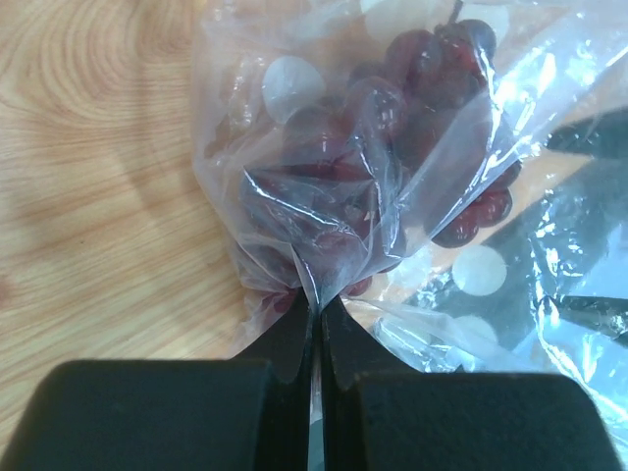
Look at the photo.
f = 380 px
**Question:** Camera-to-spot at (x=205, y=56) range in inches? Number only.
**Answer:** 5.3

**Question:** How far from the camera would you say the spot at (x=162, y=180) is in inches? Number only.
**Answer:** 5.4

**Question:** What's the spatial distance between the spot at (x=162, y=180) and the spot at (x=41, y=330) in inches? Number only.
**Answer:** 2.6

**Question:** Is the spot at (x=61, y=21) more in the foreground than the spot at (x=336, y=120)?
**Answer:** yes

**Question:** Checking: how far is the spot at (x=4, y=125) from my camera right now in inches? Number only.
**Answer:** 4.3

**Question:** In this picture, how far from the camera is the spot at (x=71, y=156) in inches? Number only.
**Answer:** 4.7

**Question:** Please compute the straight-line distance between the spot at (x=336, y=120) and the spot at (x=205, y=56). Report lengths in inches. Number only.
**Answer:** 2.1

